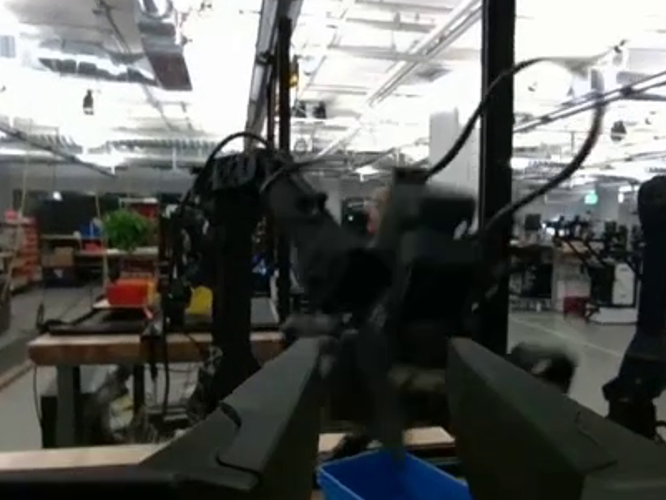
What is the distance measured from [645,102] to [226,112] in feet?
12.74

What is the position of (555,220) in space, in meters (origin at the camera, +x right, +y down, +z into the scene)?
(2.167, -0.288, 5.208)

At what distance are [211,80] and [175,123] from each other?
1.742 feet

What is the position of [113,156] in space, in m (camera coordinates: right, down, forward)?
(-2.069, -0.873, 5.135)

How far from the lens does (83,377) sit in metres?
1.77

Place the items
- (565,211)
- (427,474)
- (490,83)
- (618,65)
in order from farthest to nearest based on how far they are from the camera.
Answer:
(565,211), (618,65), (490,83), (427,474)

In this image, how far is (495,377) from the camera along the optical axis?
0.08 metres

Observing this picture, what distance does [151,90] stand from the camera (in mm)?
5039

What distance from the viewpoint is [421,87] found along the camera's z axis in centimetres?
499.6

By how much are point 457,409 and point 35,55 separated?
5.41 metres

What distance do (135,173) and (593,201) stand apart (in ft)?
14.53

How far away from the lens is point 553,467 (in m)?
0.06

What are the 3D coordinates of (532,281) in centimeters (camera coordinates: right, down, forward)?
(197.5, 31.6, 528.5)

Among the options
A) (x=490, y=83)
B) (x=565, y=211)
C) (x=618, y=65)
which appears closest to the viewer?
(x=490, y=83)

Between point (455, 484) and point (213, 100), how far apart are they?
16.562 feet

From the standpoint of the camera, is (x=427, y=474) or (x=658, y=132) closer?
(x=427, y=474)

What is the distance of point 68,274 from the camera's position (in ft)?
17.04

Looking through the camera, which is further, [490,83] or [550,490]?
[490,83]

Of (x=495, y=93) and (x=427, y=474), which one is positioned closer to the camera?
(x=427, y=474)

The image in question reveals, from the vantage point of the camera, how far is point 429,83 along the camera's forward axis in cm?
496.5

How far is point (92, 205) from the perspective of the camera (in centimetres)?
517.2

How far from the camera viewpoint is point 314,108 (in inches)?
202.13

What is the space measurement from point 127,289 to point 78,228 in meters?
3.49
